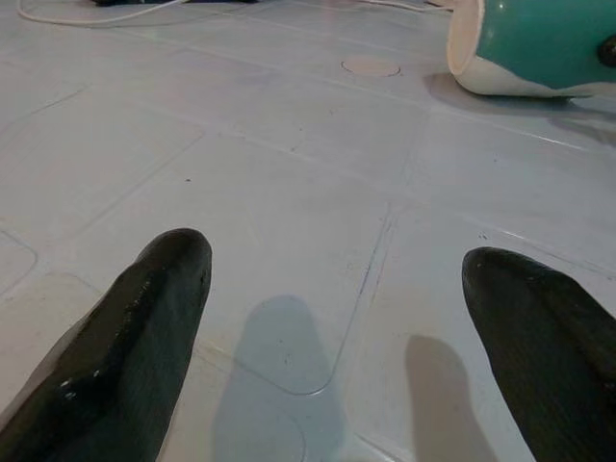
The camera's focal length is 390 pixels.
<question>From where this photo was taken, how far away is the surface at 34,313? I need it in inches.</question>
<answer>5.1</answer>
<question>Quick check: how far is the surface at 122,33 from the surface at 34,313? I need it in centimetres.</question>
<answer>32.8</answer>
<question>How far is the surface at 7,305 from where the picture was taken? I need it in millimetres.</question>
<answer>130</answer>
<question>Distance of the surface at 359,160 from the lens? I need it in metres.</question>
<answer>0.211</answer>
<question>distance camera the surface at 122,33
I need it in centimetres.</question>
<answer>36.0</answer>
